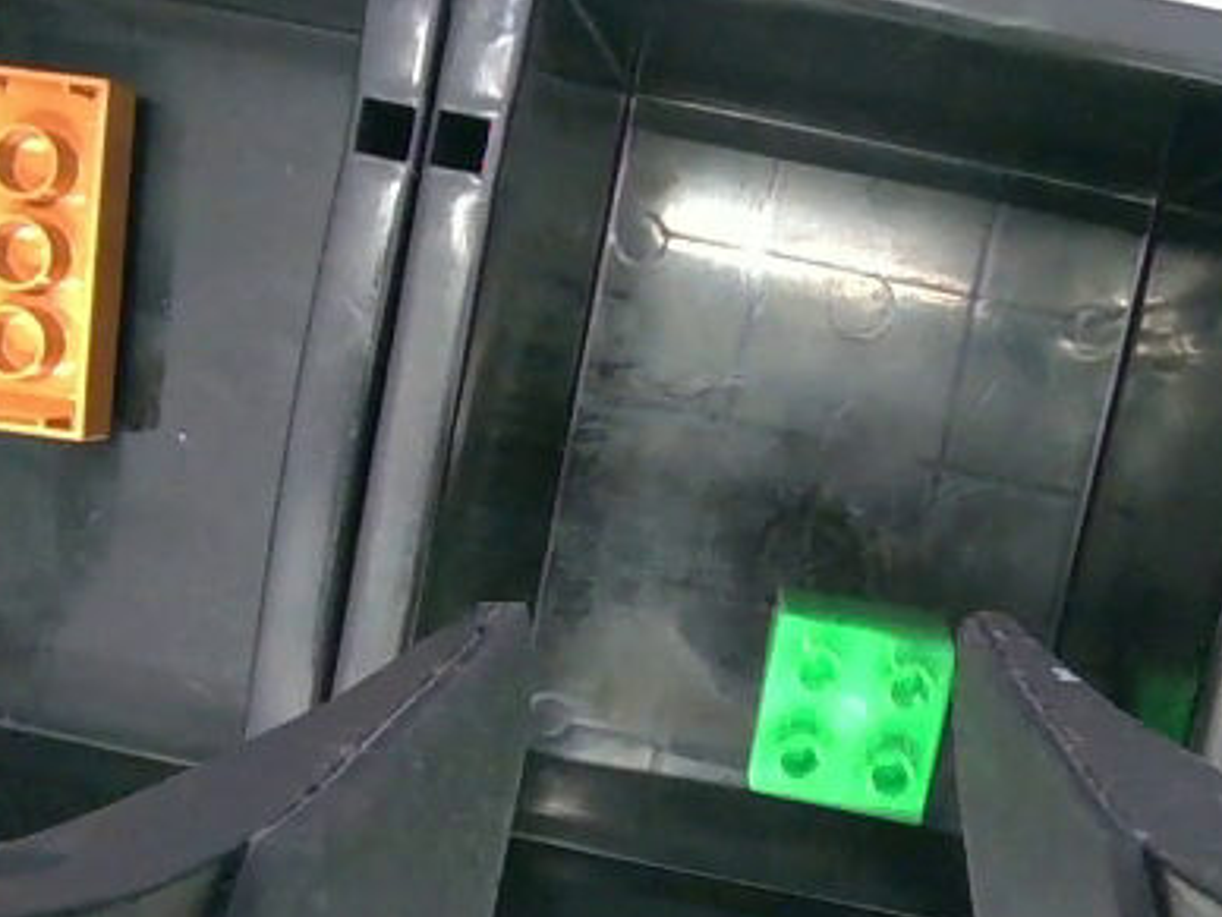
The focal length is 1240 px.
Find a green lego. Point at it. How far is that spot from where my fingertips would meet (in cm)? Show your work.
Where the fingertips would meet: pixel (732, 635), depth ≈ 14.9 cm
Green lego: pixel (858, 679), depth ≈ 20.8 cm
Forward = object depth − fingertip depth = 20.8 − 14.9 = 5.9 cm
Right of the fingertips ≈ 1.9 cm
Down from the fingertips ≈ 1.4 cm
Distance = √(forward² + right² + down²) = √(5.9² + 1.9² + 1.4²) = 6.4 cm
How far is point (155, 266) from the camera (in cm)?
22.6
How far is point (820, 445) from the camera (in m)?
0.227
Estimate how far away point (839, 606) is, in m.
0.221
